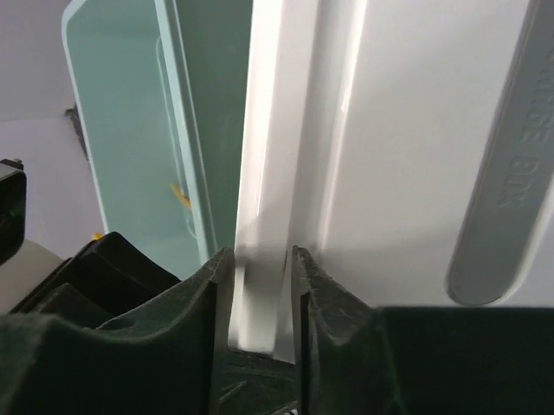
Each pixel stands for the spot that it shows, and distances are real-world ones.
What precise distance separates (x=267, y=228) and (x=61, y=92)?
85.3cm

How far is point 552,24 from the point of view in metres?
0.122

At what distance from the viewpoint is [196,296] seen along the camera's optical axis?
0.091 m

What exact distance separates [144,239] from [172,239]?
36 mm

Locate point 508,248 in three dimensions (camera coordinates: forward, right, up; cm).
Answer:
(15.1, 9.5, -1.7)

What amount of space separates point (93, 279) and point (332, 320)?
0.453 feet

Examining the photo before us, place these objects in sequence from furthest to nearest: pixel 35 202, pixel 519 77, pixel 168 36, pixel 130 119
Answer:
pixel 35 202 → pixel 130 119 → pixel 168 36 → pixel 519 77

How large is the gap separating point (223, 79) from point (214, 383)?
0.263m

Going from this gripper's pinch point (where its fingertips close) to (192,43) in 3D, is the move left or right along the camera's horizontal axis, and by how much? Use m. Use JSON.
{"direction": "left", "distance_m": 0.057}

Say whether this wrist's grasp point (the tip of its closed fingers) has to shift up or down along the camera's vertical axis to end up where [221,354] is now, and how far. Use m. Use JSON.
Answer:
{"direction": "down", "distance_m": 0.024}

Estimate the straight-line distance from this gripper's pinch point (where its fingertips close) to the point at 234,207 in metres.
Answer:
0.174

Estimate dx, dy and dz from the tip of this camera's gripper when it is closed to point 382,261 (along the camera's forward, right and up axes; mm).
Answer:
(0, 48, -2)

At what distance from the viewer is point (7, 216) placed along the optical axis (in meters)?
0.152

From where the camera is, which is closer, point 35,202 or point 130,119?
point 130,119

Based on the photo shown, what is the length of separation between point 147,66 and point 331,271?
44.2 centimetres

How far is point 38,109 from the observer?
0.838 metres

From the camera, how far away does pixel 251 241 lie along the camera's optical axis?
14.3 cm

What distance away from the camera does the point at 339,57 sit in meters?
0.125

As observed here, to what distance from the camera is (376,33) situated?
0.398ft

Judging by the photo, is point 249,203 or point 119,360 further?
point 249,203

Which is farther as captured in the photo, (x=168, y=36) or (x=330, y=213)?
(x=168, y=36)

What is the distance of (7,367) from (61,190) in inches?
36.99

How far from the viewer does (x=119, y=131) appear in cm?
45.1

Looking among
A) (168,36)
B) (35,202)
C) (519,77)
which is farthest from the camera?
(35,202)

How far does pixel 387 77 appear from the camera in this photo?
127 mm

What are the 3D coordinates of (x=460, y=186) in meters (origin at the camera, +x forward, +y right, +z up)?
(0.140, 0.069, 0.008)

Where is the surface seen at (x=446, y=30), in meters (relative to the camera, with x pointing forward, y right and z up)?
(0.121, 0.055, 0.058)
